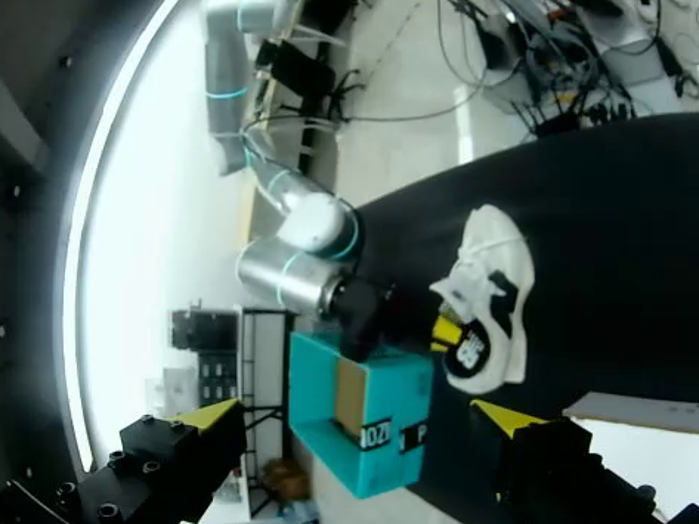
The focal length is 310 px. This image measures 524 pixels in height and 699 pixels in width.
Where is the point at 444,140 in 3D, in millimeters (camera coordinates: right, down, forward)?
(554, -731, 1706)

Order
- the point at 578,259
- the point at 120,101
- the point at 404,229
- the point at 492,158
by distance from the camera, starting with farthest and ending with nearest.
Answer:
the point at 120,101, the point at 404,229, the point at 492,158, the point at 578,259

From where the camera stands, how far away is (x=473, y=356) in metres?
0.389

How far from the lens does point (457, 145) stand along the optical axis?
161.0 cm

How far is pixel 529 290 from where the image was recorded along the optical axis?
41.3 centimetres

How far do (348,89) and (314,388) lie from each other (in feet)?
8.996

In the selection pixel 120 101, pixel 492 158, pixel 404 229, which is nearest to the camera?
pixel 492 158

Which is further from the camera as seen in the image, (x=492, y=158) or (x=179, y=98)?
(x=179, y=98)

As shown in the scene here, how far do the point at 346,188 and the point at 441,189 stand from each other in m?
2.168

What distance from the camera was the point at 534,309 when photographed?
1.329ft

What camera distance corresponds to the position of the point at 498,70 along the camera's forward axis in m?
0.948

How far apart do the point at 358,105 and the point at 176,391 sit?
318.7 cm

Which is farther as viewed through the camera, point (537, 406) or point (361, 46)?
point (361, 46)

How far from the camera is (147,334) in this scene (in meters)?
2.571

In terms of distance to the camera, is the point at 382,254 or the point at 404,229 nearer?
the point at 404,229

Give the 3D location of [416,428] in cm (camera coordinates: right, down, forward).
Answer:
(13.0, 32.6, 54.1)

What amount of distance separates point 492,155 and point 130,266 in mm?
3166

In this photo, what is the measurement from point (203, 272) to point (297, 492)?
2501 millimetres

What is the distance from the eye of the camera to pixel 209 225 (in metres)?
2.987

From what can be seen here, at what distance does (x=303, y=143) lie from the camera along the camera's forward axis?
372.2 cm

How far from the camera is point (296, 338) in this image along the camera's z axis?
0.849 m

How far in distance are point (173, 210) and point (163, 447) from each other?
10.816 feet

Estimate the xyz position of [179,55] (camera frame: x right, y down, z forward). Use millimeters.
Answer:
(-2078, -2589, 2786)
